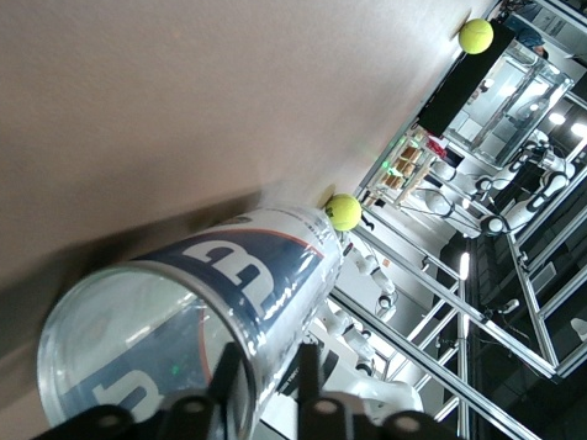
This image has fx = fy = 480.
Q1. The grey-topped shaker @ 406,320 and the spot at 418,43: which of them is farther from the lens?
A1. Not in frame.

Q2. Please tell me the depth of the tennis can @ 199,317 as seen from the camera. (Unit: centimeters) Digits only.
A2. 22.8

